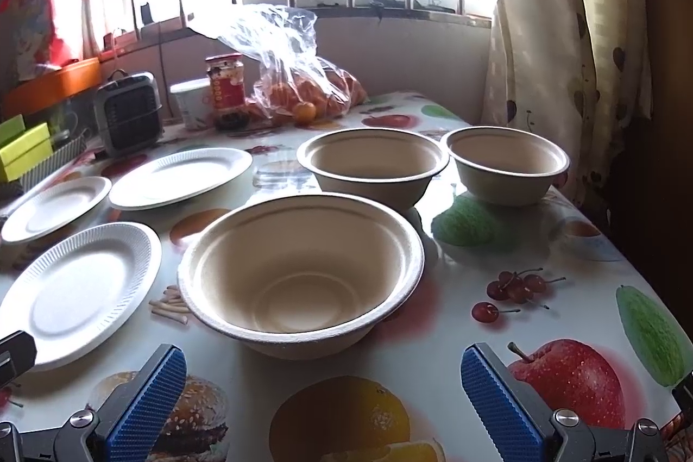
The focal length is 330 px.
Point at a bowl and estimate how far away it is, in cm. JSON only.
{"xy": [296, 276], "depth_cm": 22.4}
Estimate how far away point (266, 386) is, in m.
0.159
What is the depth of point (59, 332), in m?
0.186
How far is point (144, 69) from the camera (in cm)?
69.7
